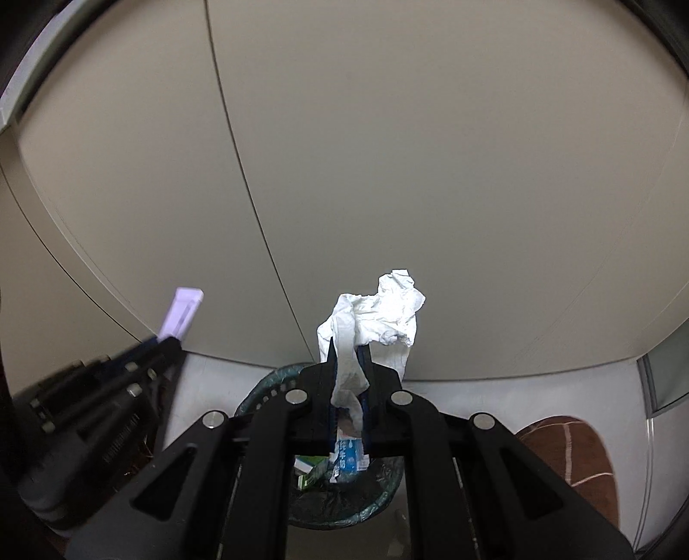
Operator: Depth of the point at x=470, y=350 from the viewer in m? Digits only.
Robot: 0.397
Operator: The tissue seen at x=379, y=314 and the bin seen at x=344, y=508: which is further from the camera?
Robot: bin
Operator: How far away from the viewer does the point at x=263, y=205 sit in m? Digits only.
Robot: 0.207
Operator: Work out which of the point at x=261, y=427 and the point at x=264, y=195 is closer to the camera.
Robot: point at x=261, y=427
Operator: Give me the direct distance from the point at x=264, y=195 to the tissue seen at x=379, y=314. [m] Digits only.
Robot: 0.140
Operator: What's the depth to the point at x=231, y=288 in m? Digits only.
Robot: 0.320
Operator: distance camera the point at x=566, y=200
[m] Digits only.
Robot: 0.154
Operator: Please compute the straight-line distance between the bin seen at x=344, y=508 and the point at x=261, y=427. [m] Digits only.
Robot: 0.423
